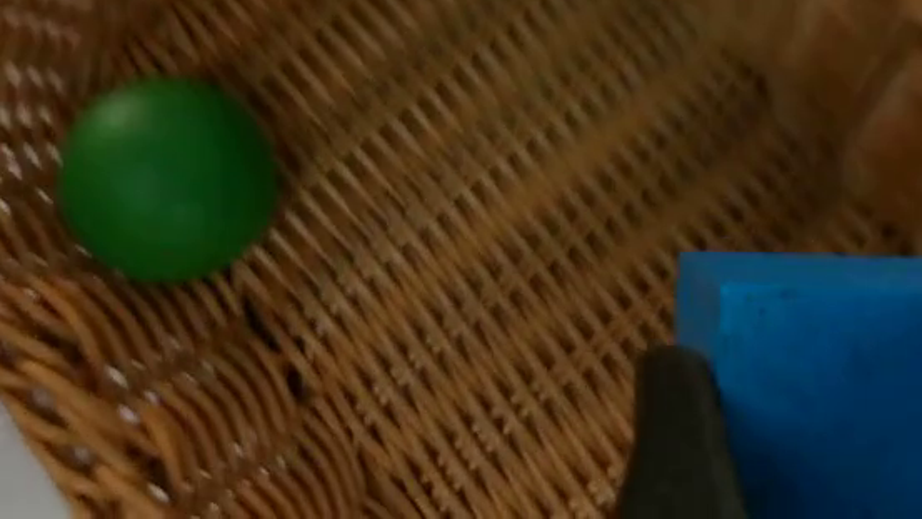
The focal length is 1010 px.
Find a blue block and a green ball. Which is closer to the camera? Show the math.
Blue block: pixel (876, 387), depth ≈ 11.0 cm
Green ball: pixel (169, 177), depth ≈ 21.5 cm
Compare the depths: 11.0 < 21.5
Closer to the camera: blue block
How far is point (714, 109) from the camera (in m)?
0.241
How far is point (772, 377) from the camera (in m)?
0.110
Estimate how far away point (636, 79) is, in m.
0.244
